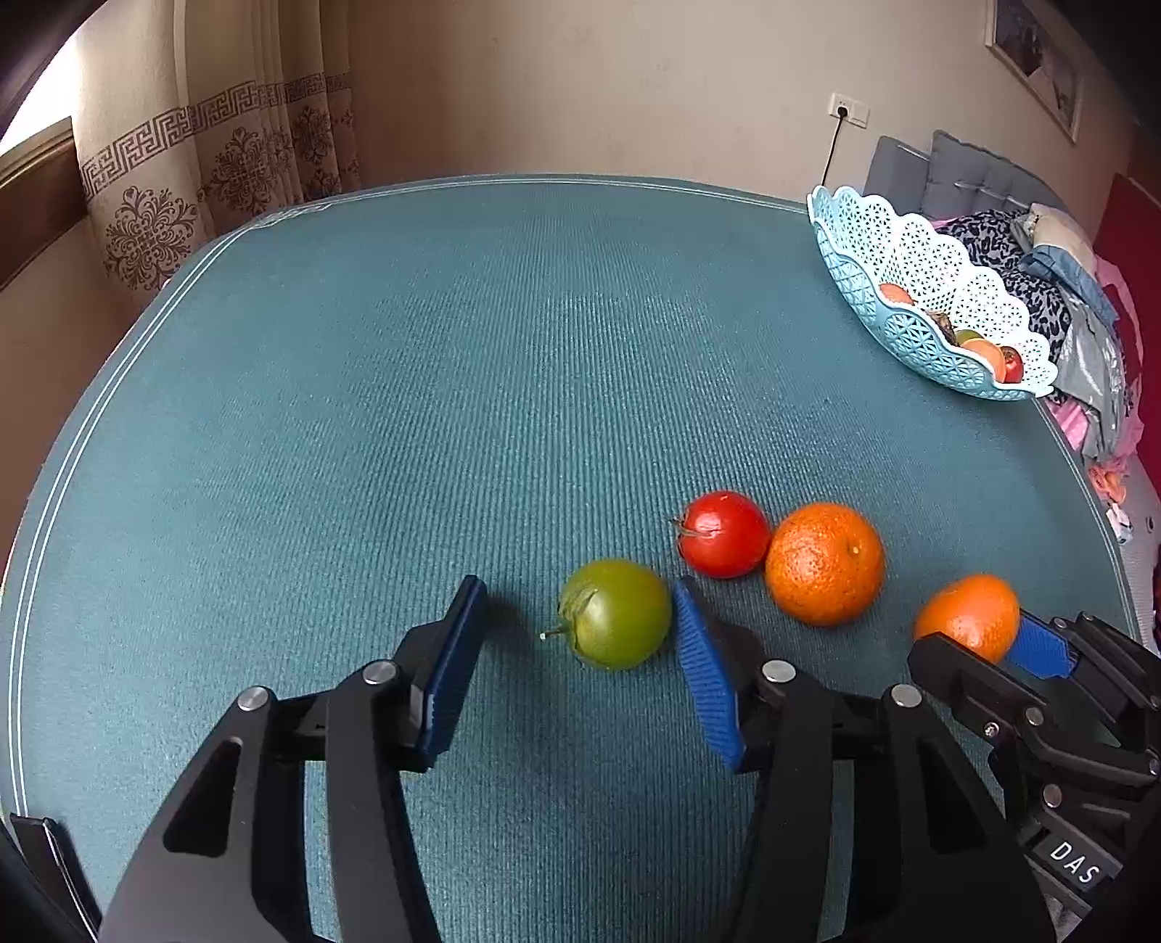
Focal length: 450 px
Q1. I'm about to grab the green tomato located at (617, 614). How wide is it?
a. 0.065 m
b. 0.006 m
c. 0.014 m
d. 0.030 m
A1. d.

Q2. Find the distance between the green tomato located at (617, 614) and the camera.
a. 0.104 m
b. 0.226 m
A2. a.

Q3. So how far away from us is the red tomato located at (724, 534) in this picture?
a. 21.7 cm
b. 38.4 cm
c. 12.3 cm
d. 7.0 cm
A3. c.

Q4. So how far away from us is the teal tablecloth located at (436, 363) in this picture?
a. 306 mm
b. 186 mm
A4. b.

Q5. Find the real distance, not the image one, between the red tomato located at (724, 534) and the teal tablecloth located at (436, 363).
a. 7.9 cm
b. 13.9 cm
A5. b.

